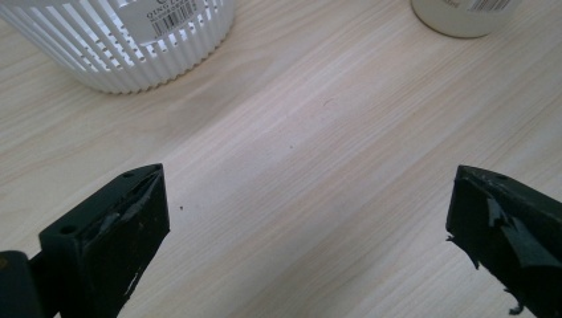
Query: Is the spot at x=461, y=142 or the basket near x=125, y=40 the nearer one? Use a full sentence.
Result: Comparing the spot at x=461, y=142 and the basket near x=125, y=40, the smaller distance from the camera belongs to the basket near x=125, y=40.
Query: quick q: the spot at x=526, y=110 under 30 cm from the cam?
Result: yep
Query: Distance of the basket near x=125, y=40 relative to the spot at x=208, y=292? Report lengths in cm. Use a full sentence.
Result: Going straight from the spot at x=208, y=292 to the basket near x=125, y=40 covers 15.8 cm.
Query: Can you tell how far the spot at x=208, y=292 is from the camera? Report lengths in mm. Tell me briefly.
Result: The spot at x=208, y=292 is at a depth of 166 mm.
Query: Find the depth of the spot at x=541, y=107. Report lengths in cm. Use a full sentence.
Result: Looking through the camera, the spot at x=541, y=107 is about 20.8 cm away.
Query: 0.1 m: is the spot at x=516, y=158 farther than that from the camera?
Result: yep
